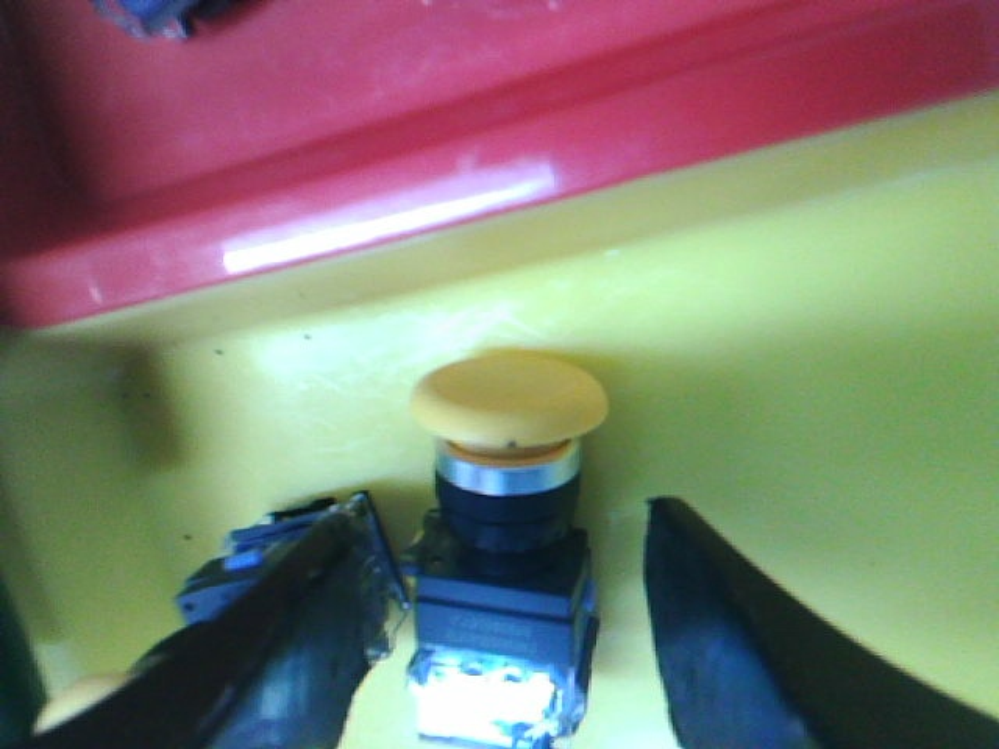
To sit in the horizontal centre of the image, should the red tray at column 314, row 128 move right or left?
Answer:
right
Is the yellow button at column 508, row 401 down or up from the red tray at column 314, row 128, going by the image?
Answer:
down
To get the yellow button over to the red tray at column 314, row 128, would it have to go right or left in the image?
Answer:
left
